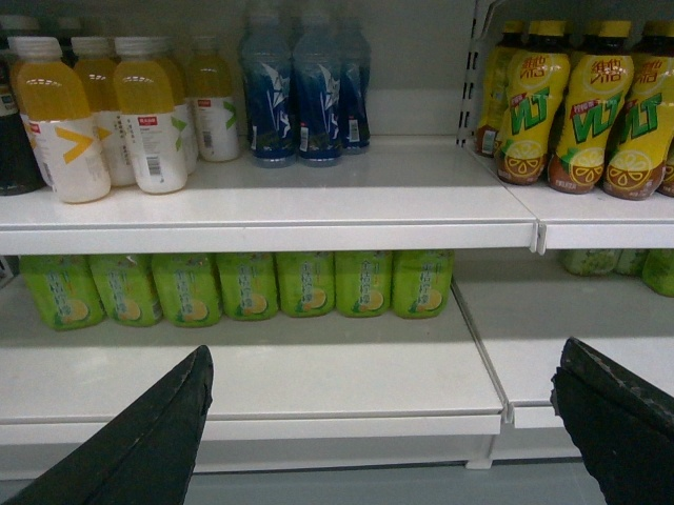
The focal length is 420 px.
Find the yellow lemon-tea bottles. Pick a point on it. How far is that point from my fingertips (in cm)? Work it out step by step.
Where the fingertips would meet: at (381, 357), depth ~ 10.1 cm
Yellow lemon-tea bottles: at (579, 117), depth ~ 53.0 cm
Forward = object depth - fingertip depth = 53.0 - 10.1 = 42.9 cm
Right of the fingertips ~ 29.1 cm
Down from the fingertips ~ -20.8 cm
Total distance = sqrt(forward**2 + right**2 + down**2) = sqrt(42.9**2 + 29.1**2 + (-20.8)**2) = 55.9 cm
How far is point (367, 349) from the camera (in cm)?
68.7
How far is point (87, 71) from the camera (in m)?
0.519
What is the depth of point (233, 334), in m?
0.717
